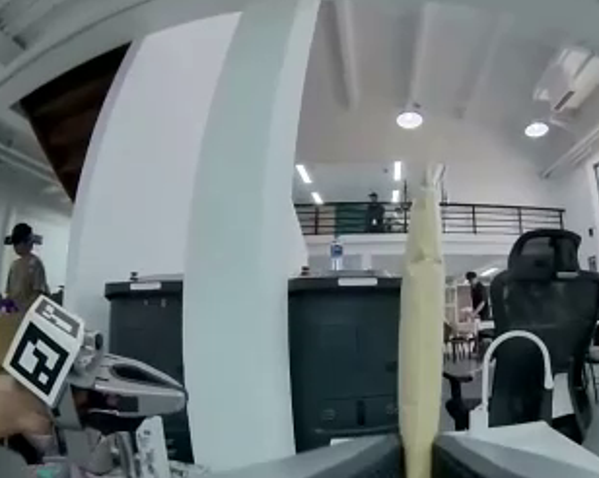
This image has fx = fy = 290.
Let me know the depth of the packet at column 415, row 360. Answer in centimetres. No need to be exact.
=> roughly 9 centimetres
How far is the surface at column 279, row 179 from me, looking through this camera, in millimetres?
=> roughly 928 millimetres
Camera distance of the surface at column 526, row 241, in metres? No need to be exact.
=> roughly 0.79 metres
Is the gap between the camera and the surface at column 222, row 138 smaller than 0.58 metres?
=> no
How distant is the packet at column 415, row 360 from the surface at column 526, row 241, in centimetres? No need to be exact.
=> roughly 100 centimetres
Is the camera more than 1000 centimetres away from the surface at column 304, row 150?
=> no
